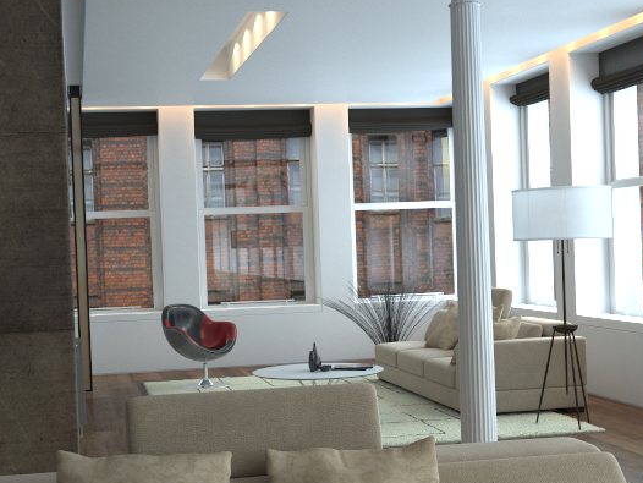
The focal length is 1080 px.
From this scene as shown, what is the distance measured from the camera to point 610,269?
9814 millimetres

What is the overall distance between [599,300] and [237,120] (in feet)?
16.3

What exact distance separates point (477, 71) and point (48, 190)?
7.48 feet

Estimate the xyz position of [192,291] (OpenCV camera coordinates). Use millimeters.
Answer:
(-1482, 576, 12375)

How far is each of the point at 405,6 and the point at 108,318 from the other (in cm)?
604

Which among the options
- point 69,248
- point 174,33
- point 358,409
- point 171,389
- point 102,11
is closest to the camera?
point 358,409

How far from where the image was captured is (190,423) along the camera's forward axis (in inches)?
128

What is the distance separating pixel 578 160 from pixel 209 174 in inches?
185

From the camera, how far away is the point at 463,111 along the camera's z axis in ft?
18.5

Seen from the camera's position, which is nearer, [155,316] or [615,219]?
[615,219]

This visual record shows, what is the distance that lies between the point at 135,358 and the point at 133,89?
3203 millimetres

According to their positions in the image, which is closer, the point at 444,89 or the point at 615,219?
the point at 615,219

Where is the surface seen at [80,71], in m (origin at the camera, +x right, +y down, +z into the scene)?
(-2.22, -1.56, 9.91)

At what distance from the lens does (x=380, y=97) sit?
12.2 meters

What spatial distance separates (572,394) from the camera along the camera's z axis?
27.9 feet

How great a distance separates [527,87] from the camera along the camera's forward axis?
1134 cm

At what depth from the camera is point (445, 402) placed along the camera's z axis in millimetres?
8786

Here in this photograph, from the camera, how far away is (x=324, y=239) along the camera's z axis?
12727mm

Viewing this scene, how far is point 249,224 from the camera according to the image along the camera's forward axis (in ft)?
42.2

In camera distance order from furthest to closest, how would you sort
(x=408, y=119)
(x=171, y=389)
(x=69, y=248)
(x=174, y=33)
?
1. (x=408, y=119)
2. (x=171, y=389)
3. (x=174, y=33)
4. (x=69, y=248)

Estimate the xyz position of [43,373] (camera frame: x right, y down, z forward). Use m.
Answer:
(-1.41, 0.67, 5.43)

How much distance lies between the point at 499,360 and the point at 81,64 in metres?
4.43

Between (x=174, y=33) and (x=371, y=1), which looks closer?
(x=371, y=1)
